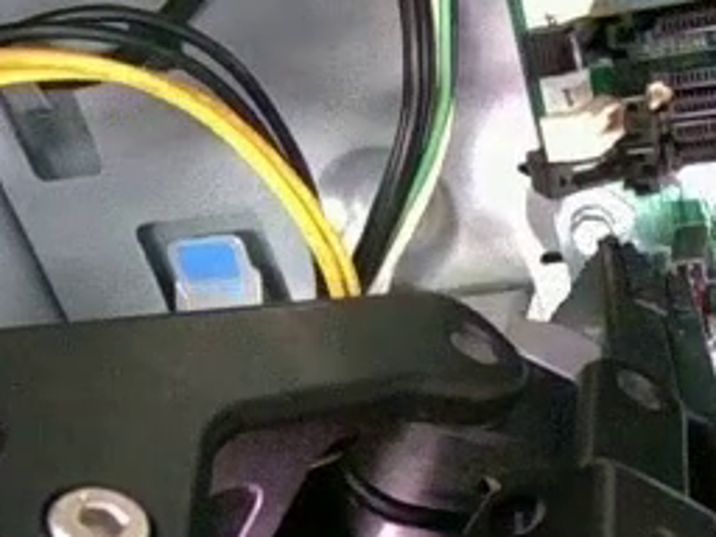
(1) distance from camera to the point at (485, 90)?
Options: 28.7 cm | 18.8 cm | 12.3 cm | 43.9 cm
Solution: 18.8 cm
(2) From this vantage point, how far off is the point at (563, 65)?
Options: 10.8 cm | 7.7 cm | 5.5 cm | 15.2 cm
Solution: 15.2 cm
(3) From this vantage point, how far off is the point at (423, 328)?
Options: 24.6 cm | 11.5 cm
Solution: 11.5 cm
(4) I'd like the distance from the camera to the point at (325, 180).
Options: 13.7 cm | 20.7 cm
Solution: 20.7 cm
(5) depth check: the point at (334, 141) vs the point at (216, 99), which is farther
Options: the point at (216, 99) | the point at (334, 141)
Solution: the point at (334, 141)
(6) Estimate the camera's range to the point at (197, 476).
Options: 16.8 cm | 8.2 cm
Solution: 8.2 cm
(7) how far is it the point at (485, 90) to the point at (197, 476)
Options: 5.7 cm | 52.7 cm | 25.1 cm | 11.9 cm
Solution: 11.9 cm
